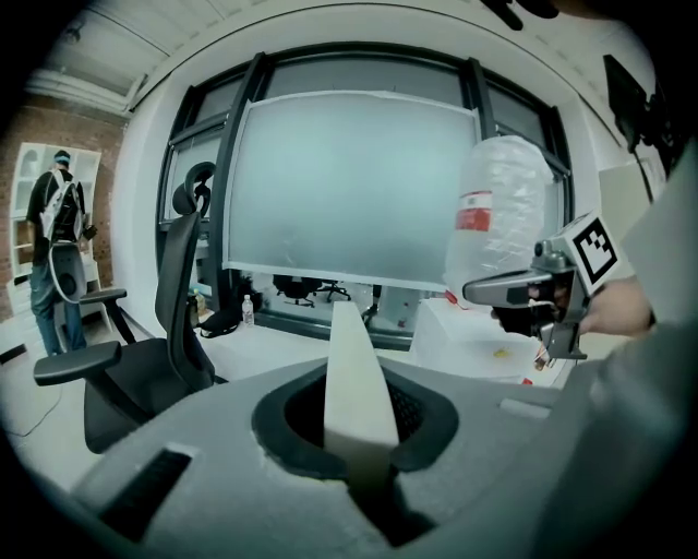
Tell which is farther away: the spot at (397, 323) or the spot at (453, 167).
the spot at (397, 323)
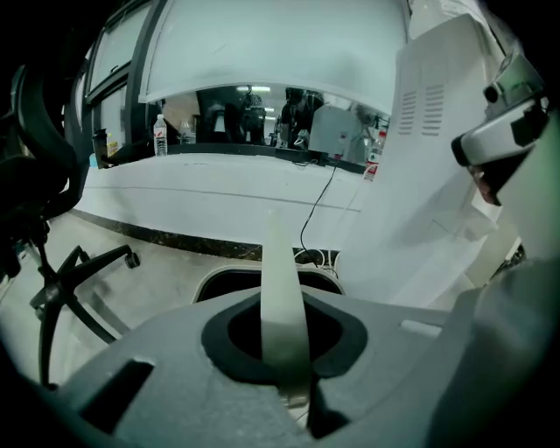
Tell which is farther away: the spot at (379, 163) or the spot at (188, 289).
the spot at (188, 289)
